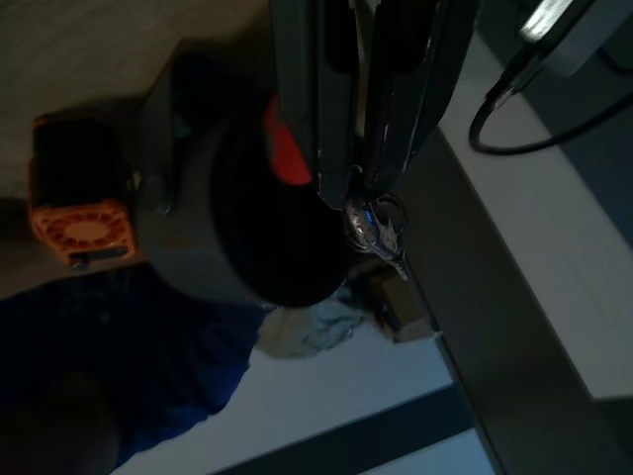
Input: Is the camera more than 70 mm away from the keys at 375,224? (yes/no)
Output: yes
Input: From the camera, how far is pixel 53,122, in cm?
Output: The camera is 28.7 cm from pixel 53,122.
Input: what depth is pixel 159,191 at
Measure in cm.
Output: Roughly 25.2 cm from the viewpoint.
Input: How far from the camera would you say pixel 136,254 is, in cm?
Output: It's roughly 33.3 cm from the lens.
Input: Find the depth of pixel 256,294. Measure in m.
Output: Around 0.245 m.
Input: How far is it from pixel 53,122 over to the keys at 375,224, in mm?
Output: Just about 295 mm.
